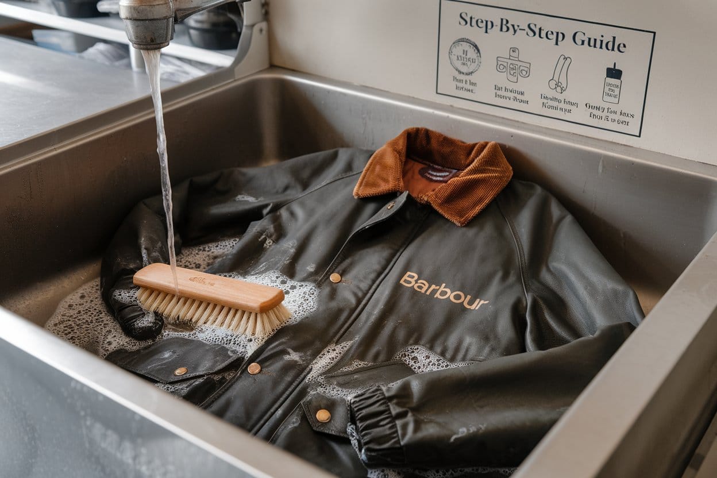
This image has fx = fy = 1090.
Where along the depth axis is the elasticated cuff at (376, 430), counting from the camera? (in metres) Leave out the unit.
1.17

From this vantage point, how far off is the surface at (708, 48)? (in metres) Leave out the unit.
1.42

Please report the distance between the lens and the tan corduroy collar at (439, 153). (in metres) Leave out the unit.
1.62

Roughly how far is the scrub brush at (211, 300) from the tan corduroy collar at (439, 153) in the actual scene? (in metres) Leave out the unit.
0.42

